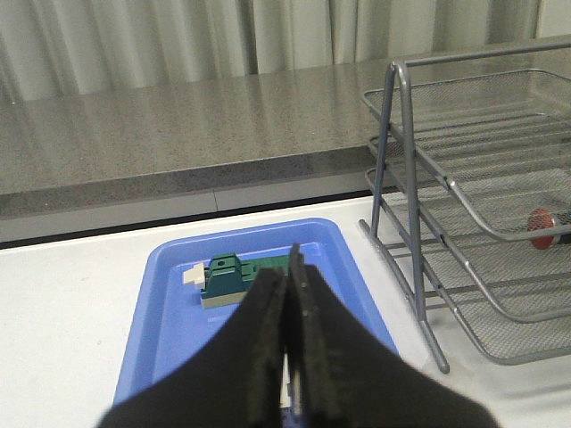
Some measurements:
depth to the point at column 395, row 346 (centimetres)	42.0
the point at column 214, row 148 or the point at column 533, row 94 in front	point at column 533, row 94
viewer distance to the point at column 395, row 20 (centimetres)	116.3
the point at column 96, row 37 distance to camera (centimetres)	112.2
